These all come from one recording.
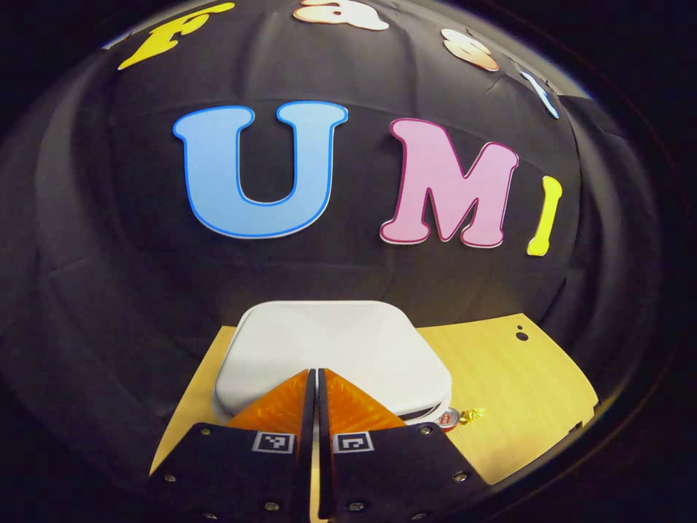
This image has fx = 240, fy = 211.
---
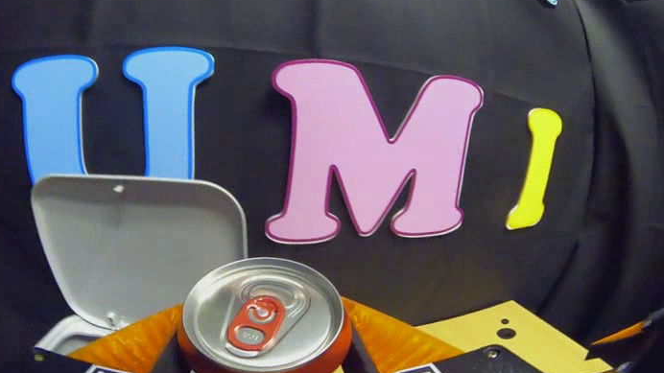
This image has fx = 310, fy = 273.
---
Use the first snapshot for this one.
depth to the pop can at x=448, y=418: 28 centimeters
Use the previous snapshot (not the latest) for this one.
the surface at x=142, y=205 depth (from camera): 34 centimeters
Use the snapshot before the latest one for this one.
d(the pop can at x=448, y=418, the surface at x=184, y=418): 49 centimeters
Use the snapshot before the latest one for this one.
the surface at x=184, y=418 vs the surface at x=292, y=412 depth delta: 19 centimeters
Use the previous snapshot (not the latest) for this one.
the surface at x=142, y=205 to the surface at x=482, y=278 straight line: 90 centimeters
